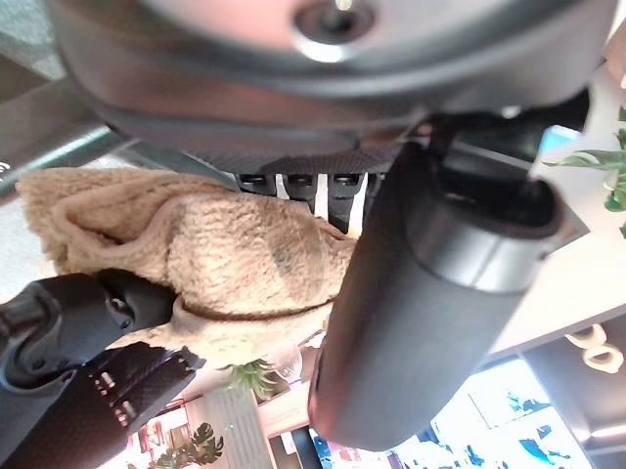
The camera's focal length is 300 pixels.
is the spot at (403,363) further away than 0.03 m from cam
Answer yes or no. yes
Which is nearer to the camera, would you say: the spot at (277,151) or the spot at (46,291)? the spot at (277,151)
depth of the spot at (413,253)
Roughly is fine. 0.05 m
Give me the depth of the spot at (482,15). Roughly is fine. 0.04 m
